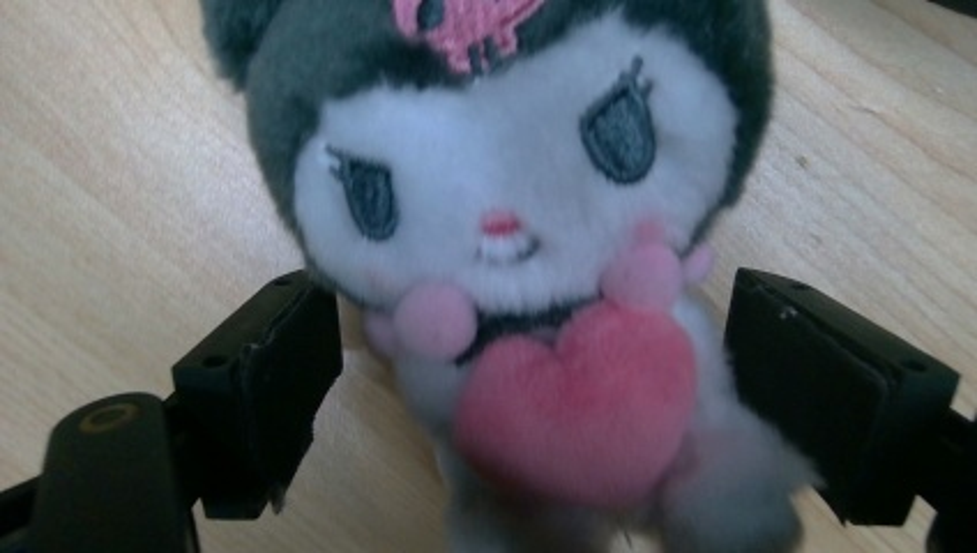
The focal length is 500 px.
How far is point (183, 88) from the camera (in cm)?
10.1
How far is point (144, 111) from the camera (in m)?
0.102
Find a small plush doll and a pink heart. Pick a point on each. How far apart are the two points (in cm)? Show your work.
Small plush doll: pixel (508, 144), depth: about 5.1 cm
Pink heart: pixel (574, 411), depth: about 5.1 cm
Difference in the image plane: about 2.8 cm
Depth difference = 5.1 - 5.1 = 0.0 cm
Distance = sqrt(difference in the image plane^2 + depth difference^2) = sqrt(2.8^2 + 0.0^2) = 2.8 cm
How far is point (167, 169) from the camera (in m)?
0.104
